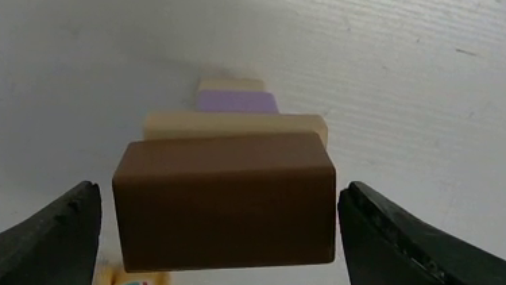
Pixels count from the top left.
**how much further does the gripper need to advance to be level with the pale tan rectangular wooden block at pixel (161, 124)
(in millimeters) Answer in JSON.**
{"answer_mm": 26}

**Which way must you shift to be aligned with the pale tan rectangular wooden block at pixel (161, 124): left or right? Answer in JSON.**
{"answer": "left"}

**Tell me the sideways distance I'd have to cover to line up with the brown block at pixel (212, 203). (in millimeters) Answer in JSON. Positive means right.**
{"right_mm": -2}

